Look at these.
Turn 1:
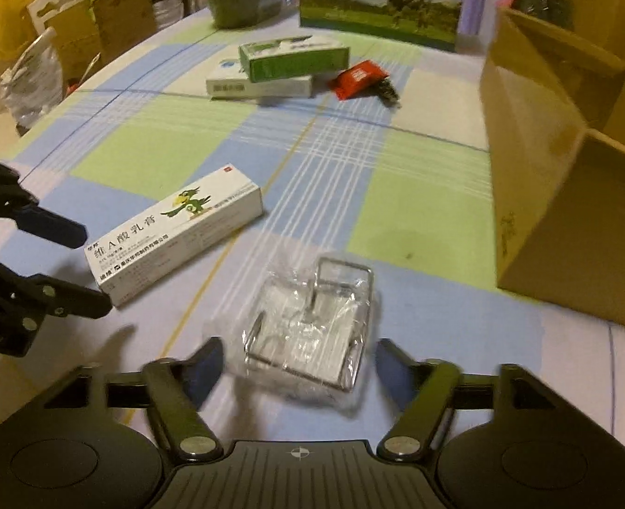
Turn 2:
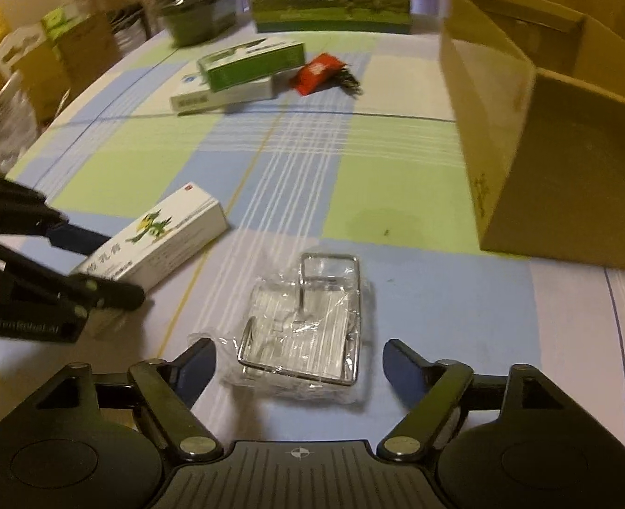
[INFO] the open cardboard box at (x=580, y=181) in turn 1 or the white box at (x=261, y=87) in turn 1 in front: open cardboard box
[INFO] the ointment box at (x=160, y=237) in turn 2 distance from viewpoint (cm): 21.2
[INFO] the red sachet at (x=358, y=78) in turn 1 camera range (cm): 35.6
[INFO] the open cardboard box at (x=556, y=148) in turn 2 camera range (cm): 14.5
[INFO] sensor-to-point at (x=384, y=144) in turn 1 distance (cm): 31.5
